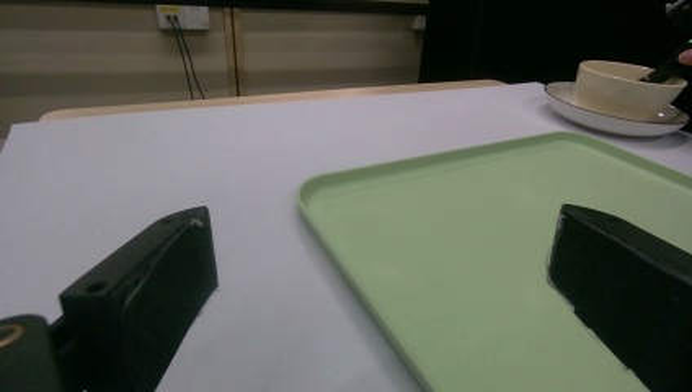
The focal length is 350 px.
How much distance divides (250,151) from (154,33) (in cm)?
126.8

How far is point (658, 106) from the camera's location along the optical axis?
451mm

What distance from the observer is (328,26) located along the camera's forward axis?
1.565 meters

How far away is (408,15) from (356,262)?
177.0 cm

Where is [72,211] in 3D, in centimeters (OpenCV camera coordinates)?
(-18.7, 1.1, 24.1)

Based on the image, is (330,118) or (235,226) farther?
(330,118)

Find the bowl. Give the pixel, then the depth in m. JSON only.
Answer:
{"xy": [619, 87], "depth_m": 0.448}

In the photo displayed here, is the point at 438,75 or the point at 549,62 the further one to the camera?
the point at 438,75

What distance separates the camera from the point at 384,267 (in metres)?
0.218

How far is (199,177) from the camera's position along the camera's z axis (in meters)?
0.291

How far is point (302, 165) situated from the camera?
1.054 feet

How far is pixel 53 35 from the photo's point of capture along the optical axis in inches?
46.32

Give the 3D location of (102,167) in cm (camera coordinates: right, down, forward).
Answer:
(-20.2, -2.3, 29.2)

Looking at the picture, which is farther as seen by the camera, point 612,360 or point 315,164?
point 315,164

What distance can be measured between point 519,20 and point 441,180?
3.503ft

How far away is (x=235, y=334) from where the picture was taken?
173 millimetres

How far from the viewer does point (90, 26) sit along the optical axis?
120.7cm

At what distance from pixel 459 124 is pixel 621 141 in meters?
0.210
